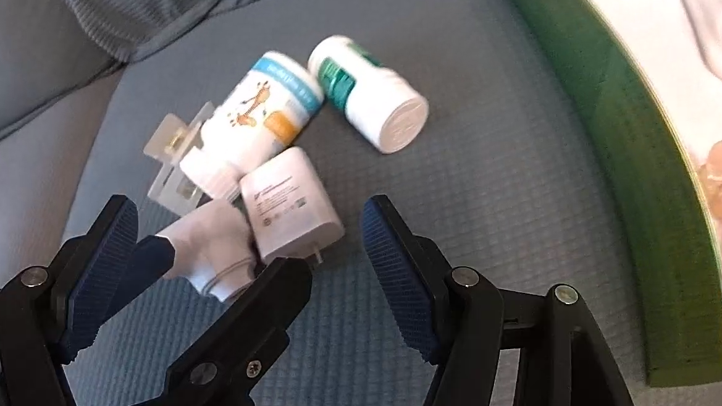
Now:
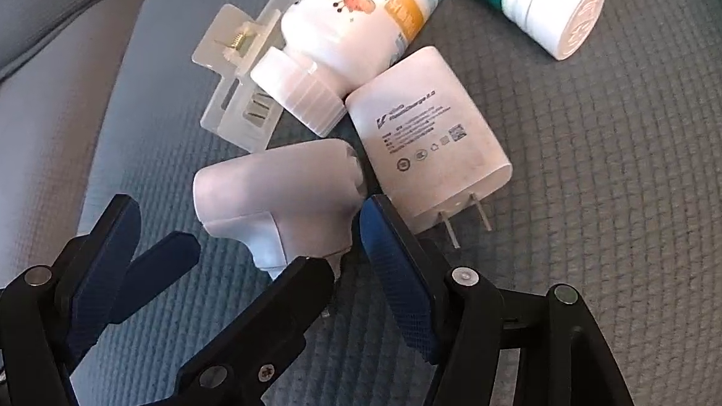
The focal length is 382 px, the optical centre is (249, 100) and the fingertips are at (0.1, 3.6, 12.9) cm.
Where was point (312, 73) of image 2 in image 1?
[217, 165]
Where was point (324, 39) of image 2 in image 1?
[225, 143]
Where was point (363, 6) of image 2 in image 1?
[249, 122]
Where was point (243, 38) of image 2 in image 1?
[178, 139]
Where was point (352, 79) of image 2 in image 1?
[242, 169]
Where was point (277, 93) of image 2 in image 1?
[195, 178]
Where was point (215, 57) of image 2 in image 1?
[159, 151]
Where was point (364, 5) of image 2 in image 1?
[249, 122]
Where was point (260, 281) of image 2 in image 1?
[208, 305]
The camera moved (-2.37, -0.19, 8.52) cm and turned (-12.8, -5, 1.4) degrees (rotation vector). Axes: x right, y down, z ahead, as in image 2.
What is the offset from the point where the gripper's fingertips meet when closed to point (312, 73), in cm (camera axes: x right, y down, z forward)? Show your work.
In image 1: (217, 165)
Lens distortion: small
Without the rotation = (217, 165) rotated by (12.8, 5, -1.4) degrees = (251, 79)
Disparity in x = 251 - 312 = -61 px
Pixels from centre = 251 - 249 = 2 px
Depth = (focal length · move right - pixels from centre · move ahead) / disparity = (382 · (-2.37) - 2 · 8.52) / (-61) = (-905.34 - 17.04) / (-61) = -922.38 / (-61) = 15.1 cm
Right of the camera = (x - centre x) · depth / focal length = (312 - 249) · 15.1 / 382 = 2.5 cm
Down from the camera = (y - centre y) · depth / focal length = (73 - 100) · 15.1 / 382 = -1.1 cm
From the fingertips = (right, down, depth) - fingertips = (2.5, -1.1, 15.1) - (0.1, 3.6, 12.9) = (2.4, -4.7, 2.2) cm
Between the fingers? no
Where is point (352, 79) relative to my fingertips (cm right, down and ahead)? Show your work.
In image 1: (242, 169)
Lens distortion: small
Without the rotation = (242, 169) rotated by (12.8, 5, -1.4) degrees = (276, 83)
Disparity in x = 276 - 352 = -76 px
Pixels from centre = 276 - 249 = 27 px
Depth = (focal length · move right - pixels from centre · move ahead) / disparity = (382 · (-2.37) - 27 · 8.52) / (-76) = (-905.34 - 230.04) / (-76) = -1135.38 / (-76) = 14.9 cm
Right of the camera ≈ 4.2 cm
Down from the camera ≈ -0.8 cm
From the fingertips = (right, down, depth) - fingertips = (4.2, -0.8, 14.9) - (0.1, 3.6, 12.9) = (4.1, -4.4, 2.0) cm
Between the fingers? no
